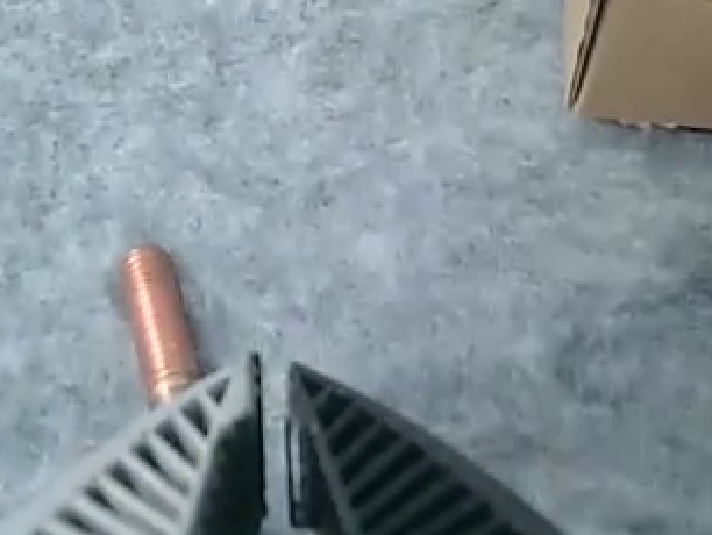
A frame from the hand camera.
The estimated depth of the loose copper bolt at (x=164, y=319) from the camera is 17.8 centimetres.
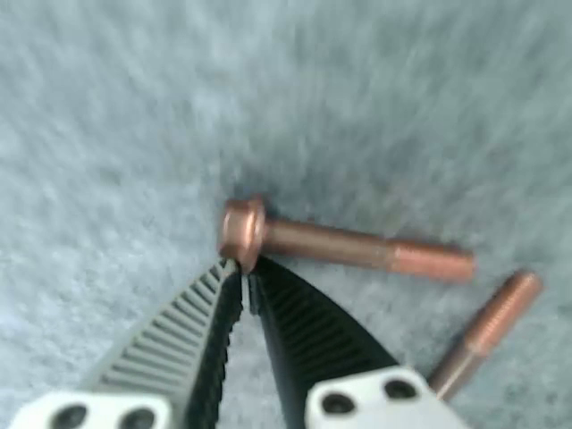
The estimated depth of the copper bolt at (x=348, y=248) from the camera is 10.8 centimetres.
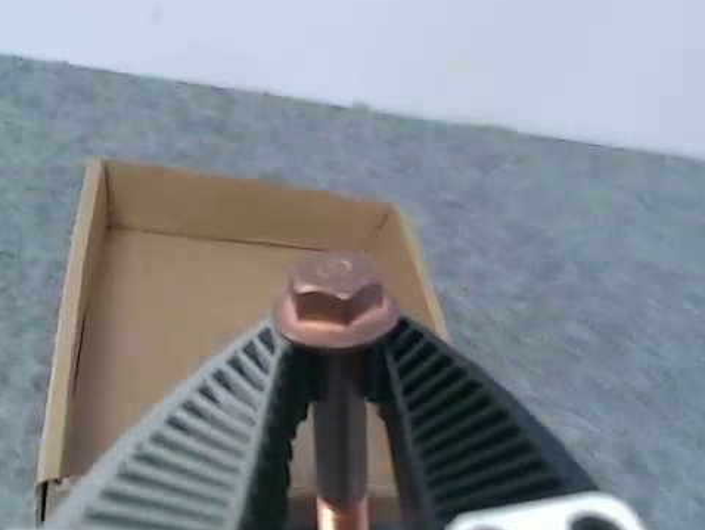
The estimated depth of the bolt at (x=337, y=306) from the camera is 11.2 centimetres.
